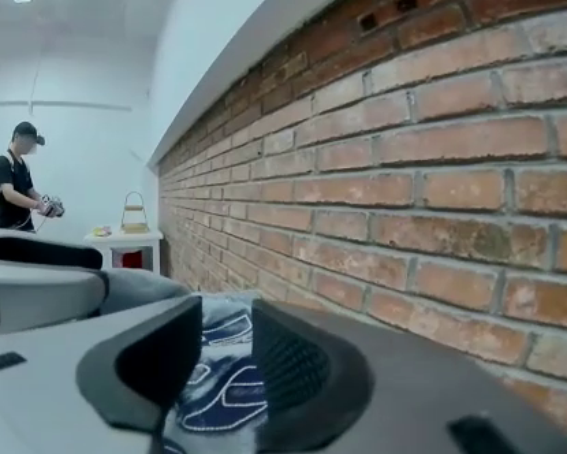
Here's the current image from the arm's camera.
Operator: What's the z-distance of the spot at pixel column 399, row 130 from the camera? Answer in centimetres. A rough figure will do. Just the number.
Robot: 27
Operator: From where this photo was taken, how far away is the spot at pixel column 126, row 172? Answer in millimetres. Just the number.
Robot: 1755
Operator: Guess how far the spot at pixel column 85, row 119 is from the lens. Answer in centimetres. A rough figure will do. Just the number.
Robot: 135
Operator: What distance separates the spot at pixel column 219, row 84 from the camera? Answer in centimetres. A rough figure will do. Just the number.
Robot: 53
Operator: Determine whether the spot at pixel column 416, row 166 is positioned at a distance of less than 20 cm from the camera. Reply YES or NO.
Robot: NO
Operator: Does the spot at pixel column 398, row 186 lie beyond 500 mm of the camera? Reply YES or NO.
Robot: NO
